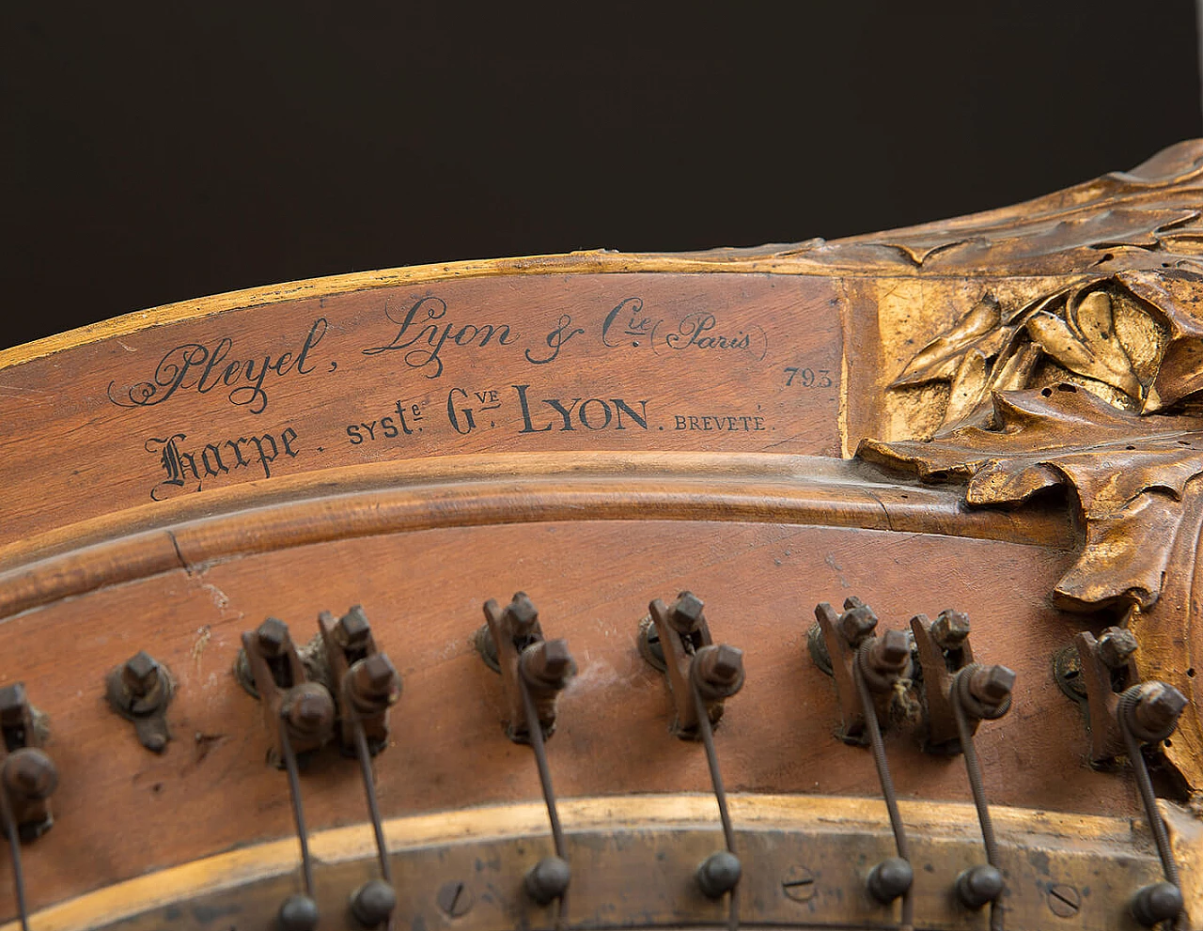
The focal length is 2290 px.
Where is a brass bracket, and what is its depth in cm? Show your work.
Pixel: (359, 678)
Opposite edges: (346, 613), (374, 754)
Span in pixels = sqrt((374 - 346)**2 + (754 - 613)**2) = 144 px
Physical span ~ 3.1 cm
Distance = focal length * physical span / span in pixels = 2290 * 3.1 / 144 = 49.3 cm
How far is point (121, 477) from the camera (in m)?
0.561
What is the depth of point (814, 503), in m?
0.561
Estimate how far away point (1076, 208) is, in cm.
68.6
